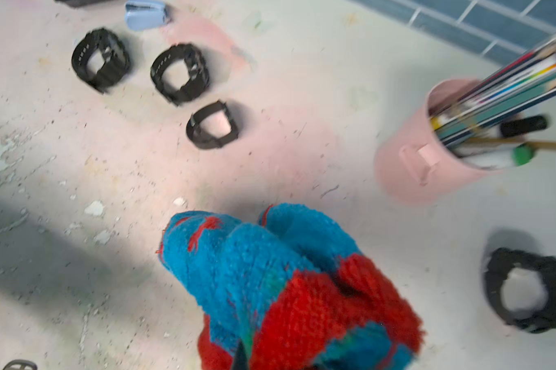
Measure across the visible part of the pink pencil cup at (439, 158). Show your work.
Physical span ≈ 8.8 cm
Opposite edges: (418, 110), (454, 190)
Span in pixels = √((454 − 418)² + (190 − 110)²) = 88 px
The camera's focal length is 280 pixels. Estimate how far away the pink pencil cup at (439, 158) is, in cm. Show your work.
Depth = focal length × physical span ÷ span in pixels = 280 × 8.8 ÷ 88 = 28.0 cm
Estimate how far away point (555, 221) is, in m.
0.355
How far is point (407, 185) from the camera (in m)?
0.312
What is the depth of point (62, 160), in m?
0.354
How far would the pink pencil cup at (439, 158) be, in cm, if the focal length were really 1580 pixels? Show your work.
Depth = focal length × physical span ÷ span in pixels = 1580 × 8.8 ÷ 88 = 158.0 cm
